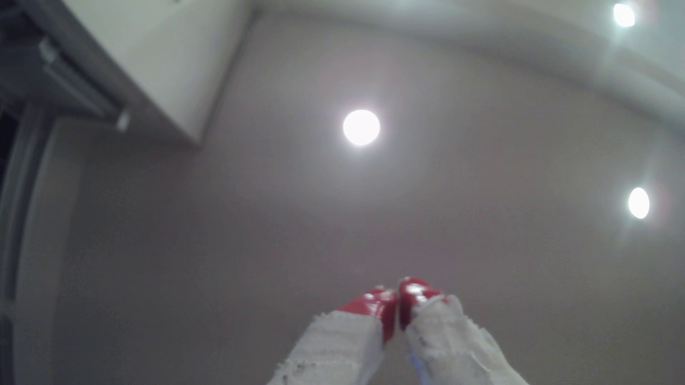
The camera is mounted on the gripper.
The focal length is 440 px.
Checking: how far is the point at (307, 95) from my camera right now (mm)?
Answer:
571 millimeters.
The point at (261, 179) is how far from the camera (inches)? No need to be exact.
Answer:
22 inches.
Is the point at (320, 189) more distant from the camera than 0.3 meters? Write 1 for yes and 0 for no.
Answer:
1
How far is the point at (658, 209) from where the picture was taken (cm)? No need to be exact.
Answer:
53 centimeters.
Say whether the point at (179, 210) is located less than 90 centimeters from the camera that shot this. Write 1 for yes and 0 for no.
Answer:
1
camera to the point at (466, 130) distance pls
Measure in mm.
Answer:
558 millimeters.
